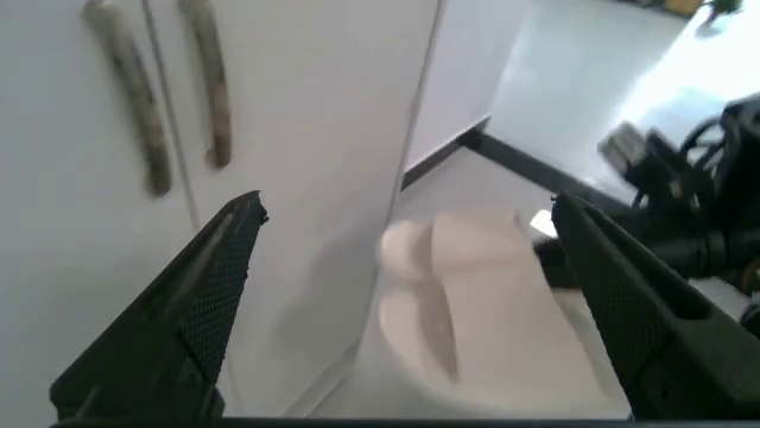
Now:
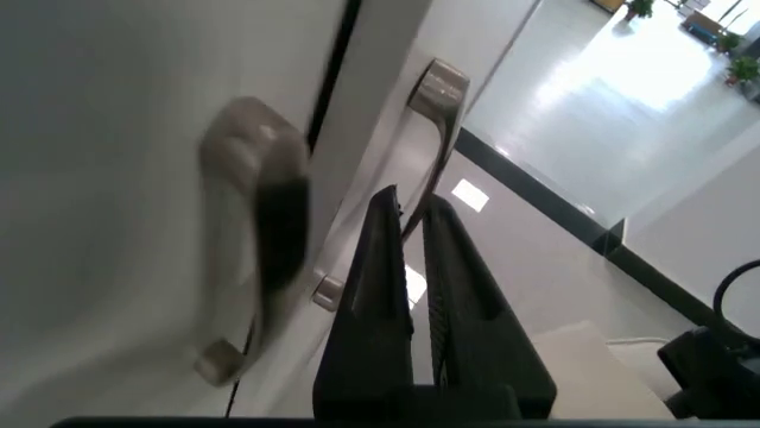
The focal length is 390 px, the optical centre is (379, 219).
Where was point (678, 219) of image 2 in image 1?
out of view
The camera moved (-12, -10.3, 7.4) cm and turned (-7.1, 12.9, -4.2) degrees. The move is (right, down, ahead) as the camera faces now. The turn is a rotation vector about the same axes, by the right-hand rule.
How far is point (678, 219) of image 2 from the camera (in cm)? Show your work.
Same point in image 1: out of view, so can't triangulate
Depth by eye ≈ 123.3 cm
